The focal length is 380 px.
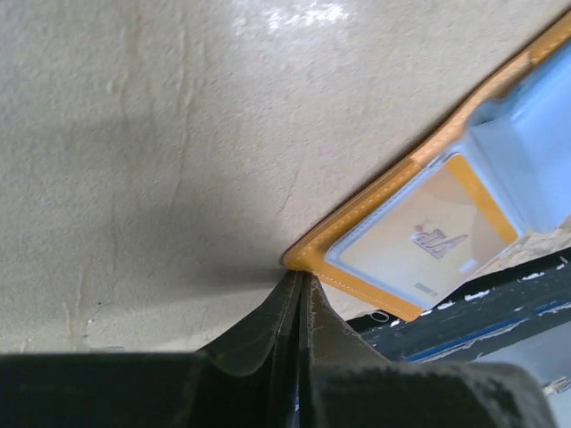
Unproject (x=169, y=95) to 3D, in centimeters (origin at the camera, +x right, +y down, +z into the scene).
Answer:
(-2.5, -2.6, 8.6)

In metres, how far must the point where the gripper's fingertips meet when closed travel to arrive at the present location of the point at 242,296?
0.024

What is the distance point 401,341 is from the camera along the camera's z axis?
0.229 m

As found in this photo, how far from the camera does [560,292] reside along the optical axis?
269 mm

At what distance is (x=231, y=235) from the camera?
4.82 inches

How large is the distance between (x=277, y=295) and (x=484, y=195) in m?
0.088

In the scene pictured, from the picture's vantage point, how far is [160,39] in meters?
0.077

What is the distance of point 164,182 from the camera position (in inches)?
3.97

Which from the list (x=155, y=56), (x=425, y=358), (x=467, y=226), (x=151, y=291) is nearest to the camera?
(x=155, y=56)

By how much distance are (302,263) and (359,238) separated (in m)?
0.022

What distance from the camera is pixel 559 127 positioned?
116mm

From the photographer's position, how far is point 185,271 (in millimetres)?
128

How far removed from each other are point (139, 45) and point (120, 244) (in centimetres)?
5.6

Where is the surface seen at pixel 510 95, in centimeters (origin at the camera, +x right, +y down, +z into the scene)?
(6.7, -3.5, 10.8)

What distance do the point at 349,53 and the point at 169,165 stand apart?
0.169 ft

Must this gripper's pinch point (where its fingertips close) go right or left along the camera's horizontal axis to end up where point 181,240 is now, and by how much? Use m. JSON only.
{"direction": "left", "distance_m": 0.037}

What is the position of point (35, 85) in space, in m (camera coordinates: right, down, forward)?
(-0.047, -0.024, 0.077)

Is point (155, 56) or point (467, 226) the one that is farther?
point (467, 226)

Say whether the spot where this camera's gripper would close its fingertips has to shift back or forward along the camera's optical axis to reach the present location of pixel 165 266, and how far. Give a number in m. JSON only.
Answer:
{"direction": "back", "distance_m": 0.025}

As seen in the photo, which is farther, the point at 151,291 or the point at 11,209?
the point at 151,291

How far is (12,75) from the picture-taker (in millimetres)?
75

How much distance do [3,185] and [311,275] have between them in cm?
8.9

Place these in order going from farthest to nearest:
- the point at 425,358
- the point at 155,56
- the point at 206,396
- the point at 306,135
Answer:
1. the point at 425,358
2. the point at 306,135
3. the point at 155,56
4. the point at 206,396

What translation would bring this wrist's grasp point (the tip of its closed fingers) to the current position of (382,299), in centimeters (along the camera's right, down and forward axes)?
(3.8, 1.3, 2.3)

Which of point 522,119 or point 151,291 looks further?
point 151,291

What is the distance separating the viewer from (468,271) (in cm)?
17.8
